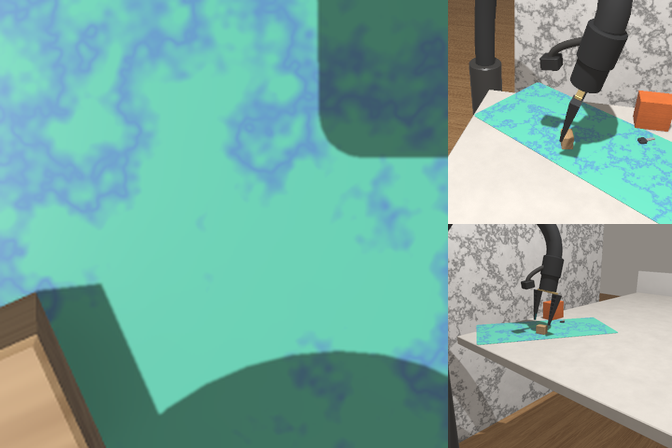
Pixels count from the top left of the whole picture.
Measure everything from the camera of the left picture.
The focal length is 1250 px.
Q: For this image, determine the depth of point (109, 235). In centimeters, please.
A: roughly 15.9 centimeters
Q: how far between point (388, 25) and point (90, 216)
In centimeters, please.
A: roughly 4.4 centimeters
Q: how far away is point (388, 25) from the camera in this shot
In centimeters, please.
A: roughly 16.2 centimeters
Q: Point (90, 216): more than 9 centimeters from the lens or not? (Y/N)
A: Y
